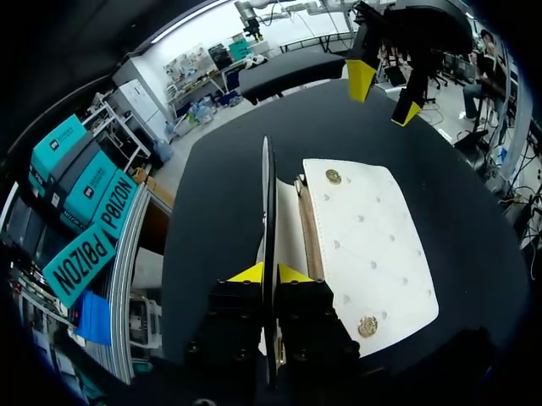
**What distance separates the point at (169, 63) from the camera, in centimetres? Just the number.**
298.8

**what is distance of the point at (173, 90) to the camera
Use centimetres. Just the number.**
350.4

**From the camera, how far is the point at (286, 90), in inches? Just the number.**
36.0

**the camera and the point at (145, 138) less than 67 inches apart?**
No

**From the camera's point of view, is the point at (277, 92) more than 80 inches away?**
No

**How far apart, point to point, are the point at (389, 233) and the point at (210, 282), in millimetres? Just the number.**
276

